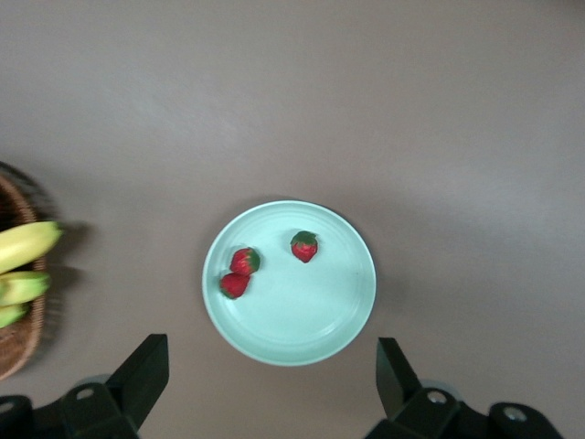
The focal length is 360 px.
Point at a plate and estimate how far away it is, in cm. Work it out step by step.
Position in the image: (342, 310)
Opposite edges: (202, 283), (376, 283)
Size in pixels = 376 - 202 = 174 px
True size ≈ 19.9 cm
Distance from the camera = focal length × true size / size in pixels = 360 × 19.9 / 174 = 41.2 cm
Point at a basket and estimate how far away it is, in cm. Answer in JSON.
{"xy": [17, 347], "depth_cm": 42.6}
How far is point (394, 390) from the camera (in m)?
0.122
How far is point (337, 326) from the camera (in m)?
0.427
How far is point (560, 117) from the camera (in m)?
0.396
